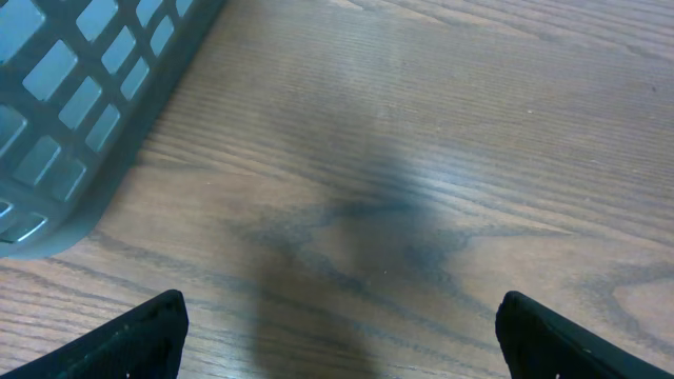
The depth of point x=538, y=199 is 0.243 m.
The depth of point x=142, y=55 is 0.201 m.
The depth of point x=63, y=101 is 0.154 m.
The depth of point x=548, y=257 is 0.227 m.
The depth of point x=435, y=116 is 0.265 m.
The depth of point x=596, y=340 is 0.065 m.
